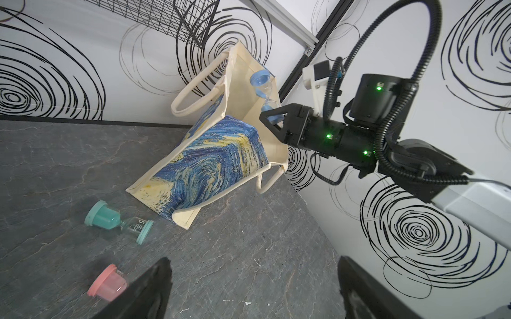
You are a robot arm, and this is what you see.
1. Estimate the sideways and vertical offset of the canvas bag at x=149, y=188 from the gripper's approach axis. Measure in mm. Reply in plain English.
The sideways and vertical offset from the gripper's axis to the canvas bag at x=149, y=188 is 236 millimeters left and 147 millimeters down.
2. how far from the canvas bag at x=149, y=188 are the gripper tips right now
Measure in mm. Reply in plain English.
From the fingertips, the distance to the canvas bag at x=149, y=188 comes to 390 millimeters.
